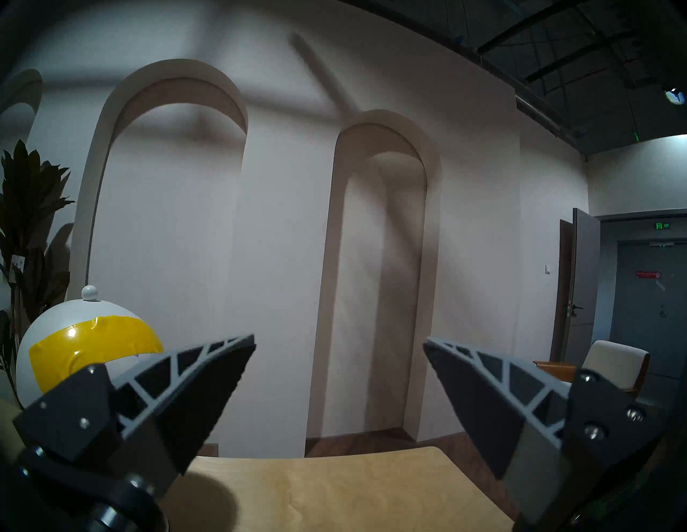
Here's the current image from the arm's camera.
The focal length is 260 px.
viewer distance to point (87, 344)	0.20 m
depth order the white table lamp at (86, 341) vs point (391, 36) - farther	Point (391, 36)
point (165, 221)/point (411, 177) closer to camera	Point (165, 221)
estimated depth of point (272, 52)	1.54 m
distance the white table lamp at (86, 341) to point (272, 52)	2.01 m
point (226, 101) depth (from camera)	1.57 m
